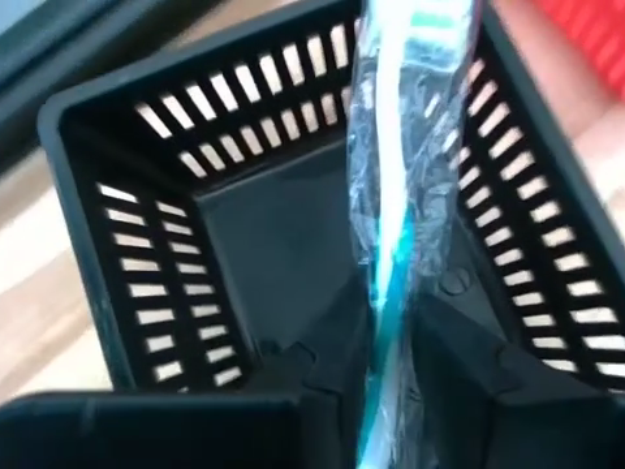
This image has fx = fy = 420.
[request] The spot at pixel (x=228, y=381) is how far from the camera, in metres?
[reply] 0.129 metres
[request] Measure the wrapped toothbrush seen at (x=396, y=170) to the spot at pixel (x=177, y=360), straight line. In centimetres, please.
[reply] 7.0 centimetres
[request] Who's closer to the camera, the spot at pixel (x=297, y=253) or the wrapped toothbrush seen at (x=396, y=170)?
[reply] the wrapped toothbrush seen at (x=396, y=170)
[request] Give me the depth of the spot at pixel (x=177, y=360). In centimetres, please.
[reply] 10.6 centimetres
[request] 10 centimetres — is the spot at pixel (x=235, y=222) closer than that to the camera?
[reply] no
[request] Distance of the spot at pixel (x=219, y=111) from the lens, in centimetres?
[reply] 12.3 centimetres
